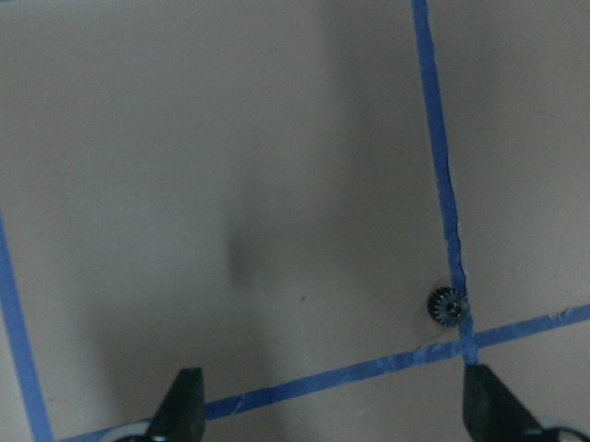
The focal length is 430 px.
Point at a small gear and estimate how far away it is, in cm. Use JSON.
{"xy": [447, 303], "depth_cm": 23.8}
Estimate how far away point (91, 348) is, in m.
0.217
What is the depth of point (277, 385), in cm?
23.1
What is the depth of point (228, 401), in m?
0.228
